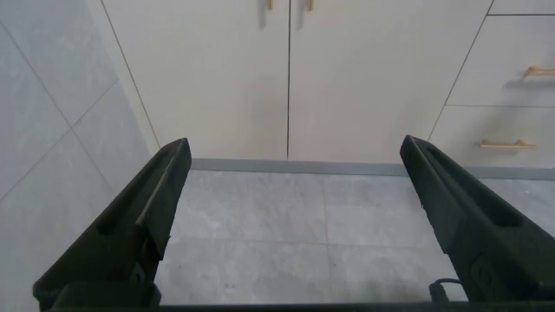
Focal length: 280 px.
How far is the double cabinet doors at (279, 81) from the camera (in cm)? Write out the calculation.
Physical size ≈ 84.1 cm
Edges: (135, 81), (453, 81)
Size in pixels = 453 - 135 = 318 px
Distance from the camera = focal length × physical size / size in pixels = 280 × 84.1 / 318 = 74.1 cm
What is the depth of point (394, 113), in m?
0.79
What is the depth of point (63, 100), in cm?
57.5
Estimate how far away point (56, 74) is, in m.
0.55
